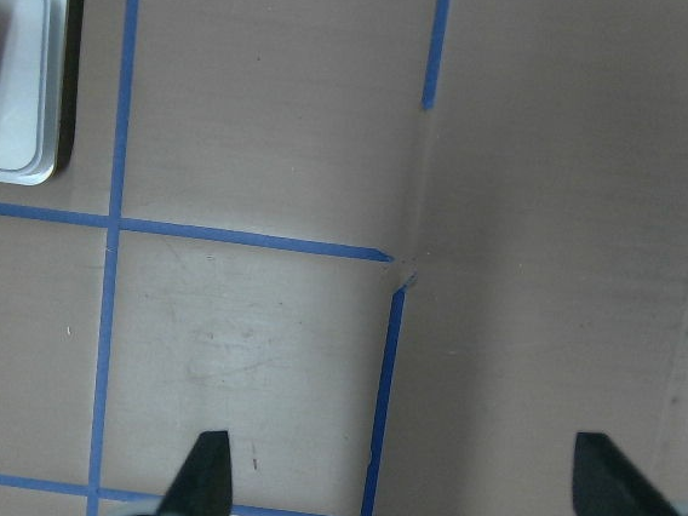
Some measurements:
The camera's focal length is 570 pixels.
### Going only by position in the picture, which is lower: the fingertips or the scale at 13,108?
the fingertips

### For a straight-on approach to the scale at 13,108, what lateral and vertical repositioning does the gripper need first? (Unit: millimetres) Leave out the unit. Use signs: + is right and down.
(-269, -97)

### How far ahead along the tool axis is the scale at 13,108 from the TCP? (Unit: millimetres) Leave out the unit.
282

